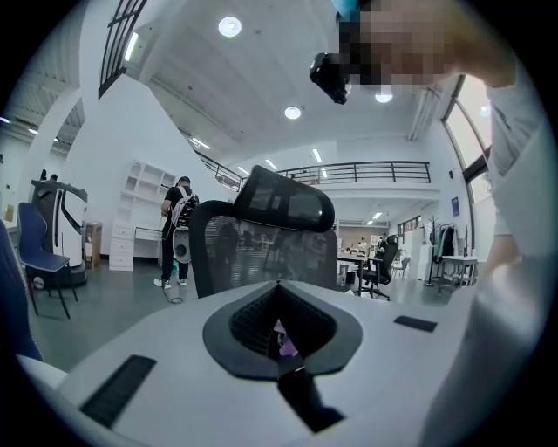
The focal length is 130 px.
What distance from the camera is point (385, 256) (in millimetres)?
1662

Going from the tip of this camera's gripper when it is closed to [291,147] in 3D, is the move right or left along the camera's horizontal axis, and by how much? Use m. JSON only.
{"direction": "right", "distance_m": 0.555}

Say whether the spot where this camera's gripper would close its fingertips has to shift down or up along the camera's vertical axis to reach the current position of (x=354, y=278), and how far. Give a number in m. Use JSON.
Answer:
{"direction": "down", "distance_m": 1.237}

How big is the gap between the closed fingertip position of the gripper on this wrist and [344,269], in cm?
359.1

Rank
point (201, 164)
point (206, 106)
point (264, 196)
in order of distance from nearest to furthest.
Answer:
point (264, 196)
point (201, 164)
point (206, 106)

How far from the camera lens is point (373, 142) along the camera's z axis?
336.9 centimetres

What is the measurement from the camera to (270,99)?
11.636 ft

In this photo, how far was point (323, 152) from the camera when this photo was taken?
17.816ft

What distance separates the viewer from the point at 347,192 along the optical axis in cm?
340.8

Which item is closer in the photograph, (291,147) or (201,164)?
(201,164)

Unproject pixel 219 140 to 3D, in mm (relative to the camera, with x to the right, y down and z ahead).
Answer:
(-2777, -3867, 5477)

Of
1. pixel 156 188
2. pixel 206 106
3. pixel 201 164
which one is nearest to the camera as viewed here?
pixel 156 188

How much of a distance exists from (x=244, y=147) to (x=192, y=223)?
658.5 centimetres

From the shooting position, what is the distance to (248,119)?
443.9cm

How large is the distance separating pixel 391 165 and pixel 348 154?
4.640ft

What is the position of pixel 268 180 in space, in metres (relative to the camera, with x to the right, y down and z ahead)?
(-0.023, -0.102, 0.327)

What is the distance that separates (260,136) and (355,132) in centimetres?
382.5

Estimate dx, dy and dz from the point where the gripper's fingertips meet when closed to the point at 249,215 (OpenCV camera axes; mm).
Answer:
(-72, -65, 196)

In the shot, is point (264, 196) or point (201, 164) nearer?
point (264, 196)

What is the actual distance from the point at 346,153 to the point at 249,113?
12.672 feet

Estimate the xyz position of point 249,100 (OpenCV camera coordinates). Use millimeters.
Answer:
(-955, -4213, 3642)

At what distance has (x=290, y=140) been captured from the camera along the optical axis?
4.626 m

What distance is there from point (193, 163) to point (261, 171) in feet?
10.030

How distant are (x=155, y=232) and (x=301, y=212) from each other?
7.280 feet

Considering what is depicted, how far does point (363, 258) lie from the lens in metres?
1.638

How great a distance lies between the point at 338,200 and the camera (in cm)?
377.0

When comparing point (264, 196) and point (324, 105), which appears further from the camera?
point (324, 105)
